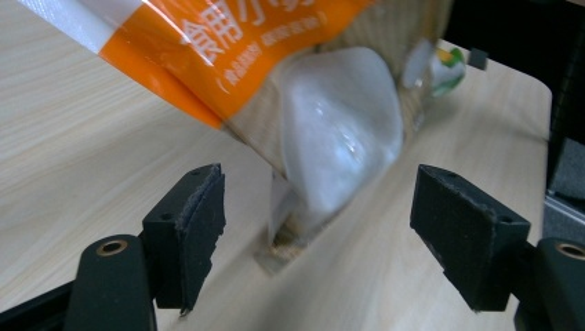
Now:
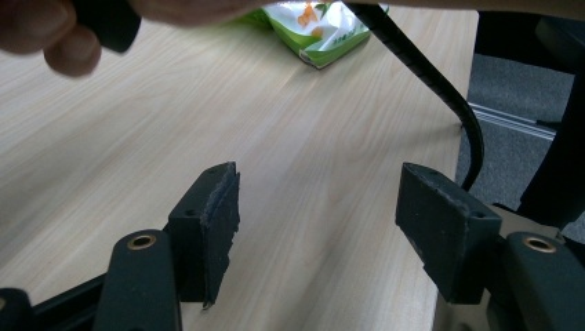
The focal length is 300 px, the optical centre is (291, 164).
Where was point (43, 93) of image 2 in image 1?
[53, 95]
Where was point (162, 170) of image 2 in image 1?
hidden
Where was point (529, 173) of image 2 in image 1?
hidden
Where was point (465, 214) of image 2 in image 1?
on the gripper
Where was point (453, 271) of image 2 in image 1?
on the gripper
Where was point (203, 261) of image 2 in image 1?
on the gripper
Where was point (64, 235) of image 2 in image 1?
hidden
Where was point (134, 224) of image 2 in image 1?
hidden
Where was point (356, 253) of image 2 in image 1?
out of view
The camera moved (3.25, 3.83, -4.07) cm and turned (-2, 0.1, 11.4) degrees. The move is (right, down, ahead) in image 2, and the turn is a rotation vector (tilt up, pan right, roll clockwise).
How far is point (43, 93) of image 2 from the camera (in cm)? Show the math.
Match in image 1: (53, 95)
Lens distortion: small
Corrected for the turn = (53, 95) rotated by (2, -0.1, -11.4) degrees = (41, 133)
Parallax in y = 133 - 93 = 40 px
Pixels from centre = 133 - 164 = -31 px
Depth = (focal length * move down - pixels from centre * move ahead) / parallax = (300 * 3.83 - (-31) * (-4.07)) / 40 = (1149 - 126.17) / 40 = 1022.83 / 40 = 25.6 cm
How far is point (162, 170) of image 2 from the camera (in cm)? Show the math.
Match in image 1: hidden, so can't triangulate
Depth by eye ~ 20.1 cm
